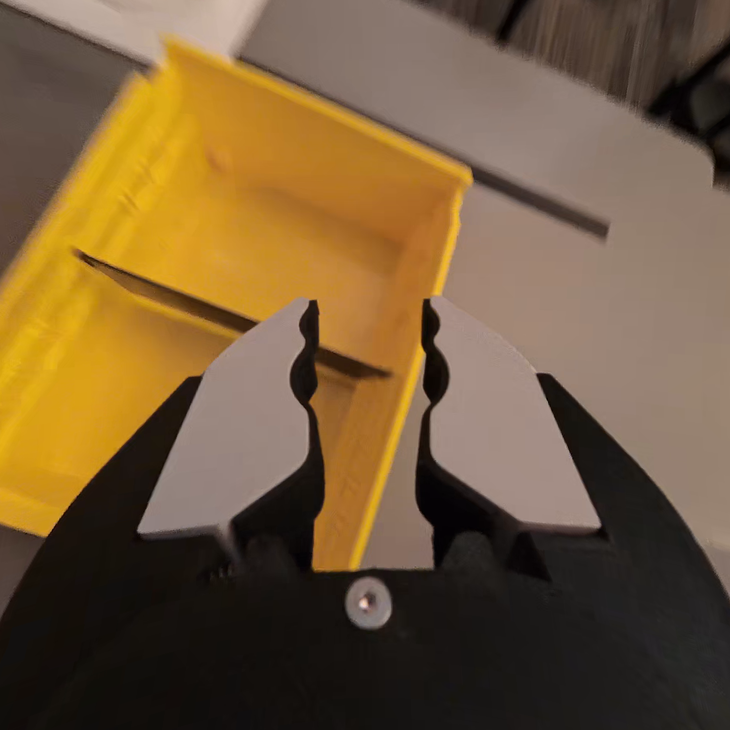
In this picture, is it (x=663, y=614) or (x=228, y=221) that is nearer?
(x=663, y=614)

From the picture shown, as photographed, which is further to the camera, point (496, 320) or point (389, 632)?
point (496, 320)

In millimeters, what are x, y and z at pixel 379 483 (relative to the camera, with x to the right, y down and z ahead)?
(9, 61, 221)

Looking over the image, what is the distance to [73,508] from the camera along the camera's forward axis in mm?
69

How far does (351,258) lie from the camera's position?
1.116 ft

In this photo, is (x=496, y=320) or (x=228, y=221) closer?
(x=228, y=221)

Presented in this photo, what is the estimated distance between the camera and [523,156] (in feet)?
1.280

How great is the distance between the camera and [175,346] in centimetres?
30.6

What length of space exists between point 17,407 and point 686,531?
304 mm

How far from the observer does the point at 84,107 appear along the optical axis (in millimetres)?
315

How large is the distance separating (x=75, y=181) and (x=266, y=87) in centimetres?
12.4

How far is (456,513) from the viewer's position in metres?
0.072

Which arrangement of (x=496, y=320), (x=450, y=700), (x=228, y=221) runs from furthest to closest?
(x=496, y=320) > (x=228, y=221) > (x=450, y=700)

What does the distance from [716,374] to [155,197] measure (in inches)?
21.45

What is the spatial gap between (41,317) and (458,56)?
44.5 centimetres

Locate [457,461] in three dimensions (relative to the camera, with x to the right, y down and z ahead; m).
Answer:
(0.017, 0.017, 0.075)

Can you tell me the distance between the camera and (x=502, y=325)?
1.187 feet

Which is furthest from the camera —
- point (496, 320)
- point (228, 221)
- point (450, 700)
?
point (496, 320)

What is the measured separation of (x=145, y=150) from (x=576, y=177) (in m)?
0.402

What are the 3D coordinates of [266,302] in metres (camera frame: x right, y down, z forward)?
(-0.079, -0.054, 0.323)

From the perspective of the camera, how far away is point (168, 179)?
0.924 ft

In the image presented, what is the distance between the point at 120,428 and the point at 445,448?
28.7 cm

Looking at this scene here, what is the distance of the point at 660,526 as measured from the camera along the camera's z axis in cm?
6.5
